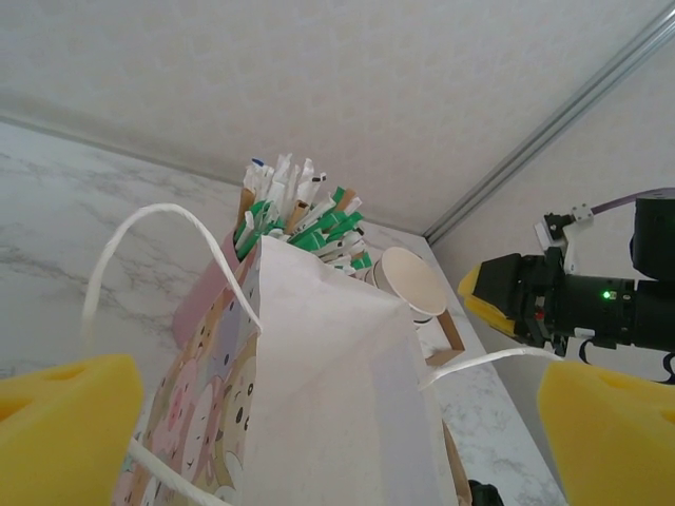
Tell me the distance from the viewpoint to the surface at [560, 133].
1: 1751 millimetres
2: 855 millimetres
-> 2
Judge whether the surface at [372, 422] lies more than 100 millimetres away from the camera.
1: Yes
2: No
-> 1
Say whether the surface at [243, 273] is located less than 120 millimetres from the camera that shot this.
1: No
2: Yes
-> 1
